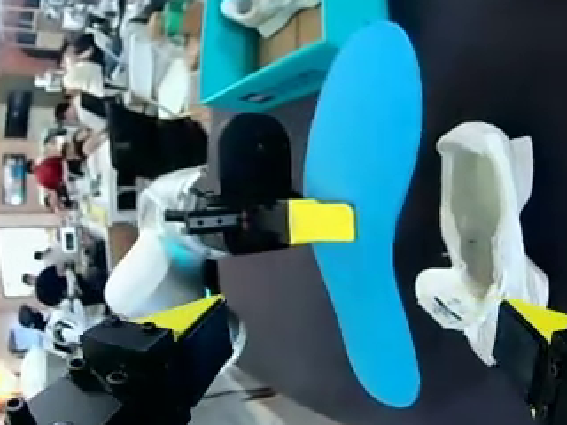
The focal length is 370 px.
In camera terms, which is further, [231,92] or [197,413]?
[197,413]

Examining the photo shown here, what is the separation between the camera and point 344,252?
0.222 meters

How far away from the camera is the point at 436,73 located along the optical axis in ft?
1.467

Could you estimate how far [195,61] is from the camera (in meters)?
2.521

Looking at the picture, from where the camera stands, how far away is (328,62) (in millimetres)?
488

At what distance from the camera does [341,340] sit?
64.2 cm

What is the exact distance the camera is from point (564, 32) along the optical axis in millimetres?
298

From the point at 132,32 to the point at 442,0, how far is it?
14.150 feet

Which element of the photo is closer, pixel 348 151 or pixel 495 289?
pixel 348 151

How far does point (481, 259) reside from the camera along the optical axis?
345mm

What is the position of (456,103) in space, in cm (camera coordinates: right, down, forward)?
(22.0, -14.0, 42.9)

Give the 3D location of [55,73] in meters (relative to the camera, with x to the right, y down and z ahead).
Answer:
(-4.186, -2.219, 5.405)

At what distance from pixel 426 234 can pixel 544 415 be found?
0.443m

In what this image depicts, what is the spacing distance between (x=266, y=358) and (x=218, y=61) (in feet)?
2.211

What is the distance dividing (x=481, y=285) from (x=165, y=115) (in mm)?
2018

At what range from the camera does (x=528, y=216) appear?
14.41 inches

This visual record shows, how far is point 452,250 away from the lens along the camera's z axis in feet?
1.142

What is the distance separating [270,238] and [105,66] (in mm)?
4772

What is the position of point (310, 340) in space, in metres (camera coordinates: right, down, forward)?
(0.046, 0.254, 0.708)

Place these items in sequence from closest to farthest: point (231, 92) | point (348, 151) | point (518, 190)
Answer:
point (348, 151)
point (518, 190)
point (231, 92)

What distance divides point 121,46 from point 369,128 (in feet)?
14.797

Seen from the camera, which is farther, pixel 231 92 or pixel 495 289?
pixel 231 92

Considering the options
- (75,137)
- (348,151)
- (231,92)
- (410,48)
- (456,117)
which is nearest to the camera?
(410,48)
